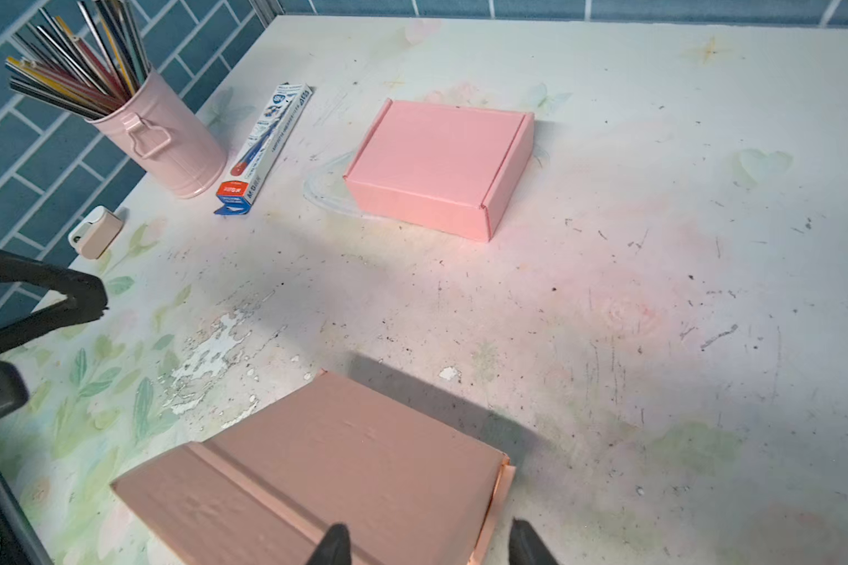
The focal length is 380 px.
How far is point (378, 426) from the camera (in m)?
0.233
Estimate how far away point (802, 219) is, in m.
0.272
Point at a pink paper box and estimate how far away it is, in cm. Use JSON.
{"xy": [433, 171], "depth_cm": 33.4}
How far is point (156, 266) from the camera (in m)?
0.467
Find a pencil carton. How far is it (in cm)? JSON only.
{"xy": [238, 190], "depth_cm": 45.2}
